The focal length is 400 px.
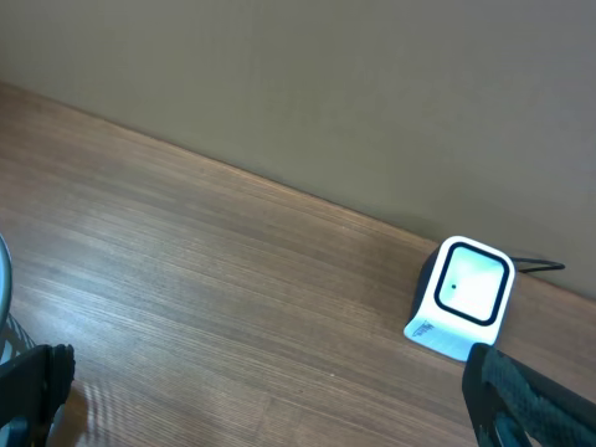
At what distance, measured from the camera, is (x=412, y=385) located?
0.48 metres

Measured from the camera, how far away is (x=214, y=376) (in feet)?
1.46

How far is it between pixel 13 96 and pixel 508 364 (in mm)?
764

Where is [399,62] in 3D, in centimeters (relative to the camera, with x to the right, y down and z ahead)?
(10.0, -16.1, 41.2)

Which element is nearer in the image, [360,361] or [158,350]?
[158,350]

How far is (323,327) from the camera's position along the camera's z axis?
1.643 feet

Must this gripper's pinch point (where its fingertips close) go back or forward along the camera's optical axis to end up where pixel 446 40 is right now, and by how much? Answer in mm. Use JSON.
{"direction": "forward", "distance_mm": 285}

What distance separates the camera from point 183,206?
55.7 cm

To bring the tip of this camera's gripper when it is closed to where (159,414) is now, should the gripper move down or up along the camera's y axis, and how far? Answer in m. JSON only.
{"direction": "down", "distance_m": 0.170}

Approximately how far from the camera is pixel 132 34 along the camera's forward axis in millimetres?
478

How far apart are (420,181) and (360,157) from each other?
0.08 metres

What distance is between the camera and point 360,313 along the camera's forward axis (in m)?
0.52

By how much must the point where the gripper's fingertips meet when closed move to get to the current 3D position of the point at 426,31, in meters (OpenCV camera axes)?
(0.126, -0.210, 0.284)

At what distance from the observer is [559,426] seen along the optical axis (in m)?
0.07

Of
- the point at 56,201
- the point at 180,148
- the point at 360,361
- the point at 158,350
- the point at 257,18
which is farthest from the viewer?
the point at 180,148

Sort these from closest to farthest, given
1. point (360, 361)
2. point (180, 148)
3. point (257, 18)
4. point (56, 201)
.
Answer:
point (257, 18)
point (360, 361)
point (56, 201)
point (180, 148)

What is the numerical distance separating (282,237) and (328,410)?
8.81 inches

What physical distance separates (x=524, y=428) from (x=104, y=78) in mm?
621

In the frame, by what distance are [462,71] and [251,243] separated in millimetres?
317

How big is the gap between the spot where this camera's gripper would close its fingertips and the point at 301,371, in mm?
398

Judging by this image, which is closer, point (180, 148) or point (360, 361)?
point (360, 361)

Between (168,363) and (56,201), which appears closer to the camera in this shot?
(168,363)

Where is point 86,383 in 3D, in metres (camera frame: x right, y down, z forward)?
(-0.230, 0.174, 0.417)

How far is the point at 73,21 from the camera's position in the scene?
0.49 meters

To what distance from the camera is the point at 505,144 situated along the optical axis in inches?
17.66

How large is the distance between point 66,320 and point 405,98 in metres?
0.46

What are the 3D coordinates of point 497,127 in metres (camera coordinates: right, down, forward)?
(0.206, -0.100, 0.434)
